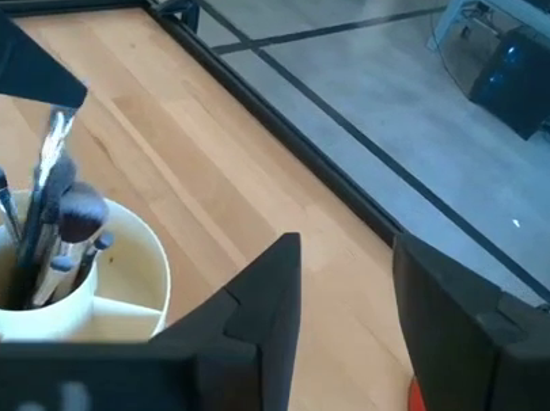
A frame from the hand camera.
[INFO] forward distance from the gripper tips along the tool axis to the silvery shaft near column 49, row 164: 12 centimetres
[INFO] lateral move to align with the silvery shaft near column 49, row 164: left by 15 centimetres
